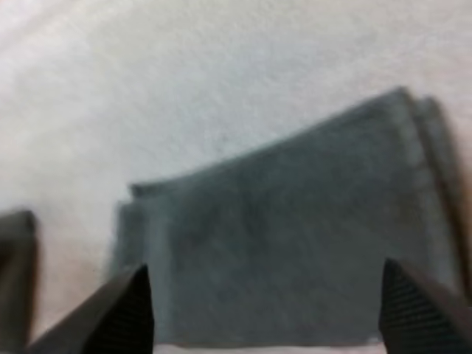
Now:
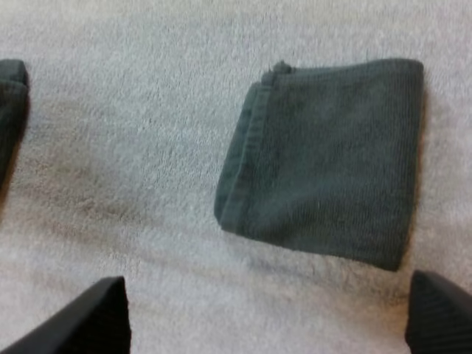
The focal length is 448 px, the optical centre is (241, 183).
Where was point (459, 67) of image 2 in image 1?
[462, 127]
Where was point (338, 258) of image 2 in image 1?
out of view
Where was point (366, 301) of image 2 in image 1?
out of view
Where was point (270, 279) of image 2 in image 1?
out of view
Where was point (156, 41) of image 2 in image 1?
[133, 155]
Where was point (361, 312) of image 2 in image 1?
out of view
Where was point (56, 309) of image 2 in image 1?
out of view
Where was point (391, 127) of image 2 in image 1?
[393, 222]
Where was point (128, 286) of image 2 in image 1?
out of view
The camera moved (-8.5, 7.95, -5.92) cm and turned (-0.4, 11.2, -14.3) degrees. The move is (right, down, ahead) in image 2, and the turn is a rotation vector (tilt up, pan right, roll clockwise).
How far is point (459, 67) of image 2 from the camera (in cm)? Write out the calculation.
Same point in image 1: (462, 127)
Lens distortion: small
Without the rotation = (462, 127) rotated by (0.4, -11.2, 14.3) degrees = (369, 170)
Parallax in y = 170 - 67 = 103 px
Pixels from centre = 170 - 183 = -13 px
Depth = (focal length * move down - pixels from centre * move ahead) / parallax = (448 * 7.95 - (-13) * (-5.92)) / 103 = (3561.6 - 76.96) / 103 = 3484.64 / 103 = 33.8 cm
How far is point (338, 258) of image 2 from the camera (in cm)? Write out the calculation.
Same point in image 1: out of view, so can't triangulate
Depth by eye: about 34.5 cm
